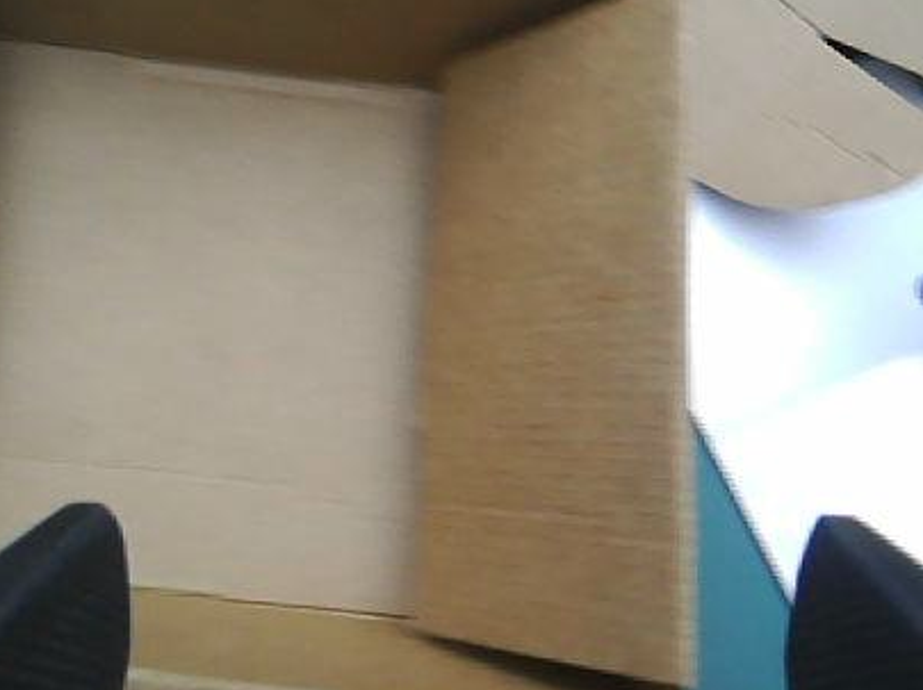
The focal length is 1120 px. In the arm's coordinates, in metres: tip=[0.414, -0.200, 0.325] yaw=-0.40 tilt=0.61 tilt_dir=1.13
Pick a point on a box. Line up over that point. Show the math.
Box: pixel (176, 301)
Where the gripper would land: (423, 584)
Error right in the image ≈ -0.085 m
Error up in the image ≈ 0.091 m
Image right, in the arm's axes = (cos(yaw), sin(yaw)) = (cos(-0.40), sin(-0.40)) = (0.921, -0.389)
Image up, in the arm's axes = (-sin(yaw), cos(yaw)) = (0.389, 0.921)
Move = error right × image right + error up × image up = -0.085 × (0.921, -0.389) + 0.091 × (0.389, 0.921) = (-0.043, 0.117) m
Target = tip + move = (0.414, -0.200) + (-0.043, 0.117) = (0.371, -0.083) m
Length of the move = √((-0.043)² + 0.117²) = 0.125 m
Lined up before the move (within 0.02 m)? 0.125 ≥ 0.02, so no
